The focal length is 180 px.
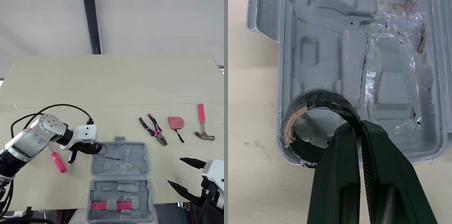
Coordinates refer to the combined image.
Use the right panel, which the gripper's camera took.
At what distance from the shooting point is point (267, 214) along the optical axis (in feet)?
0.454

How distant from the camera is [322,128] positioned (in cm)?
13.0

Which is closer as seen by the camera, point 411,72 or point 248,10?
point 248,10

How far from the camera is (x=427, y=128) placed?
14.6cm

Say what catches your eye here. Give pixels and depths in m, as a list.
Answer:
- black tape roll [316, 96]: 0.083 m

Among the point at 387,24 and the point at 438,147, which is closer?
the point at 438,147

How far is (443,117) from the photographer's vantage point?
14.0 cm

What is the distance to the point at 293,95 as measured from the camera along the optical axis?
0.444 ft

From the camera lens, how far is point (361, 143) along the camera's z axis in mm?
89

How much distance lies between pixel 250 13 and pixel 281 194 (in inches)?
5.17

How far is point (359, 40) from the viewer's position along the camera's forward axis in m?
0.151

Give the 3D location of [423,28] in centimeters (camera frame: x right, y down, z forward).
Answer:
(7.2, -7.2, 15.6)

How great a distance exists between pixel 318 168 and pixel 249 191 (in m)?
0.104

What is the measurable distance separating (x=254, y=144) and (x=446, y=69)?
164mm

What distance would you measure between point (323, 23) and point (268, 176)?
13.1 centimetres

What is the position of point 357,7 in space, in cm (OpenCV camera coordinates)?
(1.5, -8.8, 15.3)

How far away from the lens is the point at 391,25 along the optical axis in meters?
0.158
